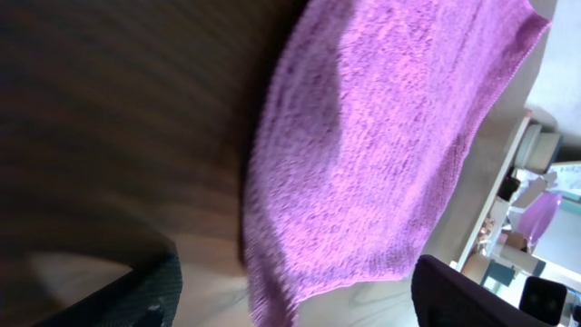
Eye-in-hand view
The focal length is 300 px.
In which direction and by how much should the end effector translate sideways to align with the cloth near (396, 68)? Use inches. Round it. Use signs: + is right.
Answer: +2
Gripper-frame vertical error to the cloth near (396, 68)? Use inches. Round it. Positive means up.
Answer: +2
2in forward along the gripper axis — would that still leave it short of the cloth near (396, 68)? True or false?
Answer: true
